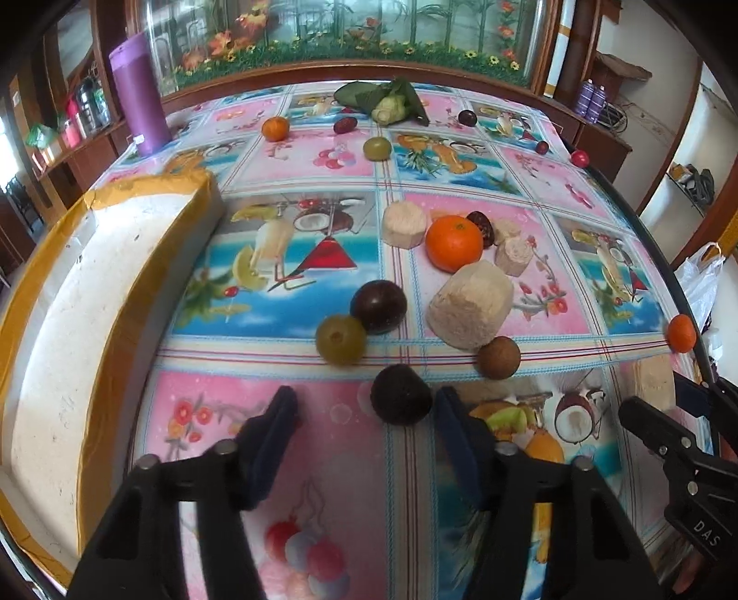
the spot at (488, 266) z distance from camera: 0.126 m
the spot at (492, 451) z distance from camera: 0.075 m
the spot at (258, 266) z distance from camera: 0.165 m
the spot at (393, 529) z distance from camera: 0.094 m
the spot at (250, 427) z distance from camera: 0.087 m
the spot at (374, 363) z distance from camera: 0.135 m
